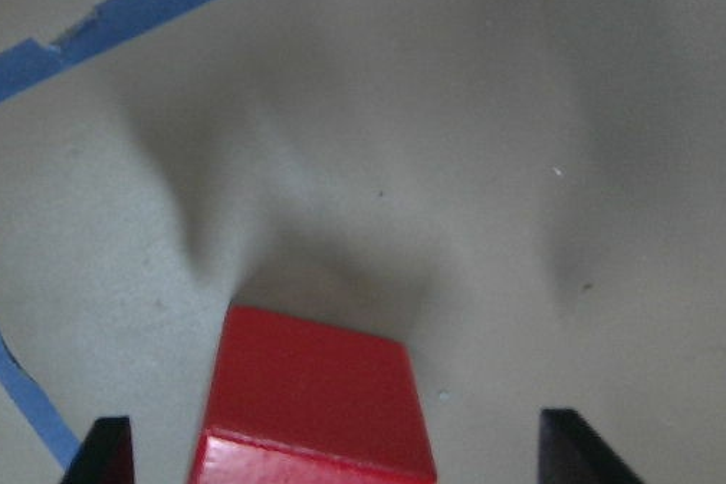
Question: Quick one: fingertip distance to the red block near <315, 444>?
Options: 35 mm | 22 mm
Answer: 22 mm

